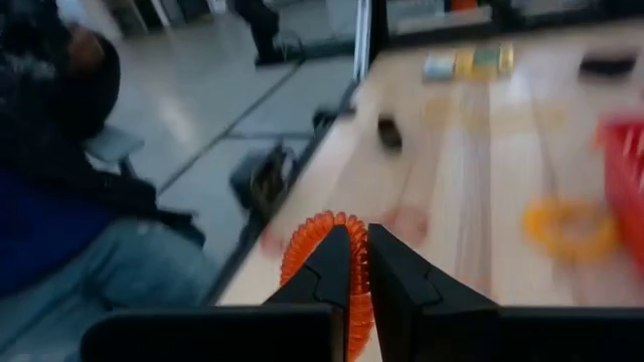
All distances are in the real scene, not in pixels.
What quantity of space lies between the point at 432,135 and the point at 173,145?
96.69 inches

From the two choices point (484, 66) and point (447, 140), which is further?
point (484, 66)

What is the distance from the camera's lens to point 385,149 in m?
0.356

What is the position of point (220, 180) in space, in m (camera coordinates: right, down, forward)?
(-0.596, -0.009, 1.884)

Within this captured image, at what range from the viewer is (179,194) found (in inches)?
74.10

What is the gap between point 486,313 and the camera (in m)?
0.037

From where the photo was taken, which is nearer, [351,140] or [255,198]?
[255,198]

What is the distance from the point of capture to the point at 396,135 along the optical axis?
348 mm

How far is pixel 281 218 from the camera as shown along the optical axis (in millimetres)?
307

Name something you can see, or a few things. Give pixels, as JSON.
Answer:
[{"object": "orange coil", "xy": [310, 244]}]

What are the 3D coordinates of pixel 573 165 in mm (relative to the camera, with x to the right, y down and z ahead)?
(209, -14, 270)

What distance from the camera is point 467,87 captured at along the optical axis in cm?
42.2

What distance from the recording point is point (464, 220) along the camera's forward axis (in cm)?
25.3

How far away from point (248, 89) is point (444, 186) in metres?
3.003

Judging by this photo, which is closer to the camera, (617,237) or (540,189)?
(617,237)

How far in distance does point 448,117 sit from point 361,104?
0.129 m

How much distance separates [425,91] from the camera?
0.444m

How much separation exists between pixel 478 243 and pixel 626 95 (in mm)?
254
